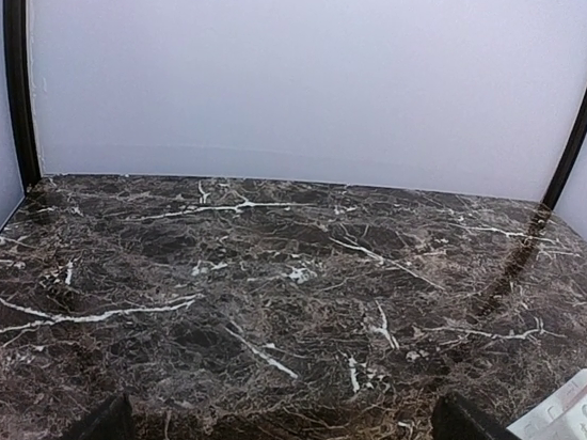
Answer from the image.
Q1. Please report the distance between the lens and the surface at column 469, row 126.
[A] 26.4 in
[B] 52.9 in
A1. A

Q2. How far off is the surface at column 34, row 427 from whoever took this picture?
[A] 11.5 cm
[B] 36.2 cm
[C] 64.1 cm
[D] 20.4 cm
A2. D

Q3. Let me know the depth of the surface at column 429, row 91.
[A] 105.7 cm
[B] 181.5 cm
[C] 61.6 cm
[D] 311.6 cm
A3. C

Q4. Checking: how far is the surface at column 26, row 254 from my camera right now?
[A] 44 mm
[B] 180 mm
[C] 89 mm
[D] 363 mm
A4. D

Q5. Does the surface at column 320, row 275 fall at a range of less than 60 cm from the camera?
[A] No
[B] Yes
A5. B

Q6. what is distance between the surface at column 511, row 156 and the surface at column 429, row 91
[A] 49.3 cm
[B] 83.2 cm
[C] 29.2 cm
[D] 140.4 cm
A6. C

